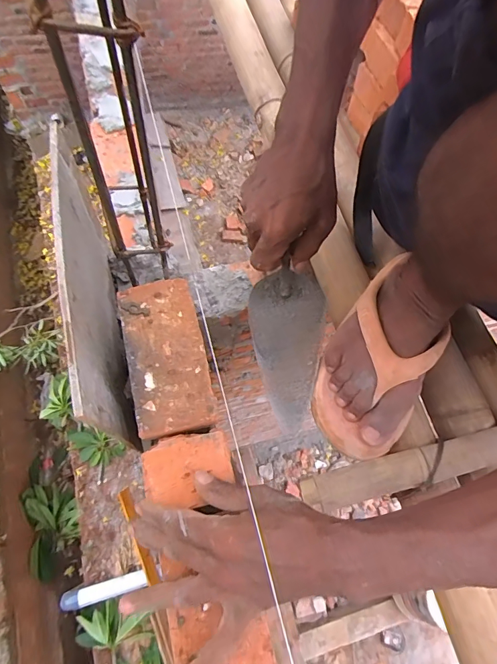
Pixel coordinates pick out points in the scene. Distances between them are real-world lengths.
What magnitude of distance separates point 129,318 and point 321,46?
294 mm

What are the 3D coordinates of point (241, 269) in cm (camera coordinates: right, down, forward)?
(-1.1, -9.4, 60.5)

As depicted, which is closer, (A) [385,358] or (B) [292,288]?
(A) [385,358]

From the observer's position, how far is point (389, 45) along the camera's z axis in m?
0.516

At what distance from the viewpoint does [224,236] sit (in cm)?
273.2

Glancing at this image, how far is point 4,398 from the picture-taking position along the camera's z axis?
8.060 ft

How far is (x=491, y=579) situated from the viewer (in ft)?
0.843

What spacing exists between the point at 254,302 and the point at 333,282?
117mm

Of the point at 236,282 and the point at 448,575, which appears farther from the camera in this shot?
the point at 236,282

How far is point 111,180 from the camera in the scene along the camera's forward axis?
0.660m

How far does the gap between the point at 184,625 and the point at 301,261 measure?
343 mm

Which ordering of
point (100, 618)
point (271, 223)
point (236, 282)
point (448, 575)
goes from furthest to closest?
point (100, 618) → point (236, 282) → point (271, 223) → point (448, 575)

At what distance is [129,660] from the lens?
2154 mm

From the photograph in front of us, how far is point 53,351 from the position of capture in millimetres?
2528

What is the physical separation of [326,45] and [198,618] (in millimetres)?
473

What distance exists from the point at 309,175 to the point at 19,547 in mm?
2815

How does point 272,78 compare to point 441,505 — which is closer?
point 441,505

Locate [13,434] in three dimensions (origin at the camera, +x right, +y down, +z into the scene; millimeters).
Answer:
(-1459, 639, 2479)

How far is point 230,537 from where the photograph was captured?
0.293 metres

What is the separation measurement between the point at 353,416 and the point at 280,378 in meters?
0.088

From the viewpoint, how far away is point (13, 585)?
217.3cm

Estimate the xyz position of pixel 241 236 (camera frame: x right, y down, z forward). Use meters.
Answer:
(-0.049, -0.659, 2.753)

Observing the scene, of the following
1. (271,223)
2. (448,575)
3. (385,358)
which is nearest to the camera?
(448,575)
